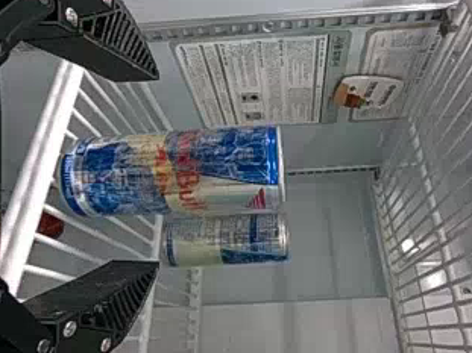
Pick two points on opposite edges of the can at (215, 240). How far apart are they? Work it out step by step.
Real size ≈ 12.6 cm
Endpoints: (163, 243), (288, 237)
Size in the image = sqrt((288 - 163)^2 + (243 - 237)^2) = 125 px
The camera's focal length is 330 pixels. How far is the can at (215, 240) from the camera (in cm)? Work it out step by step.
Depth = focal length * real size / size in the image = 330 * 12.6 / 125 = 33.3 cm
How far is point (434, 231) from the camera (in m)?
0.312
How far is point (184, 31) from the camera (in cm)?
28.0
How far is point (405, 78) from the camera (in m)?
0.343
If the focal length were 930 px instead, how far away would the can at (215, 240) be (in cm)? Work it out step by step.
Depth = focal length * real size / size in the image = 930 * 12.6 / 125 = 93.7 cm
